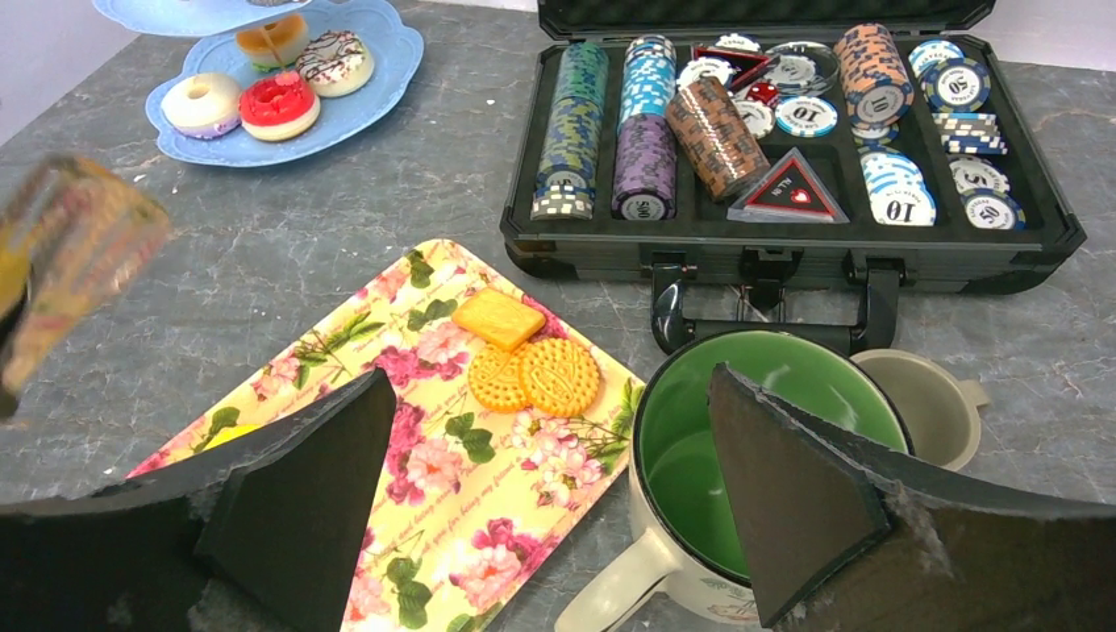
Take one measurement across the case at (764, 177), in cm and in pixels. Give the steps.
Real size: about 33.0 cm
Edge pixels: (513, 177), (1052, 177)
Size in the image = 1052 - 513 = 539 px
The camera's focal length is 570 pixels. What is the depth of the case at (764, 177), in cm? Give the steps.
Distance = focal length * real size / size in the image = 570 * 33.0 / 539 = 34.9 cm
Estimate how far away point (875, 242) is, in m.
0.321
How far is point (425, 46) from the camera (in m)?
0.577
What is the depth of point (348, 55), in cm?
51.7
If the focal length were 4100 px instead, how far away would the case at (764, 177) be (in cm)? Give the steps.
Distance = focal length * real size / size in the image = 4100 * 33.0 / 539 = 251.0 cm
